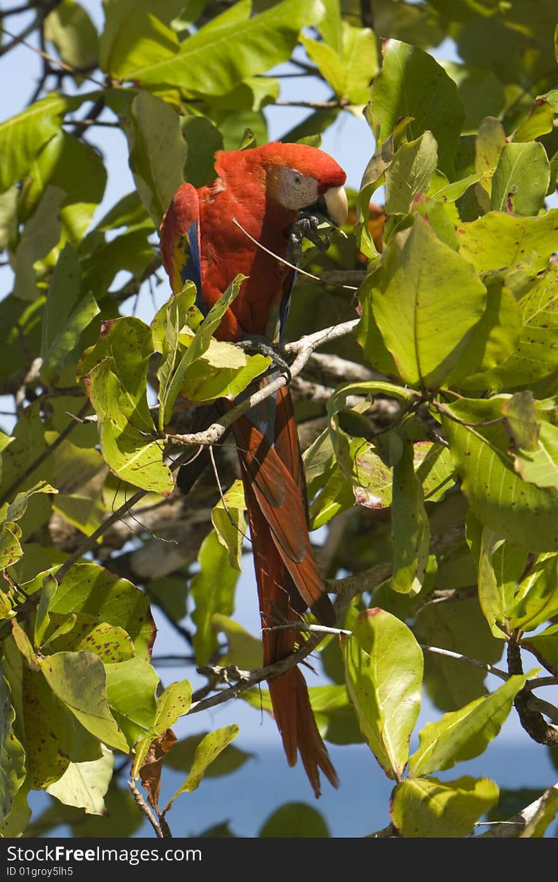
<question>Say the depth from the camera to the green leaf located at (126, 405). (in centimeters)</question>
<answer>144.8 cm.</answer>
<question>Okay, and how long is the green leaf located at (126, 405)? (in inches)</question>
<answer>7.9 in.</answer>
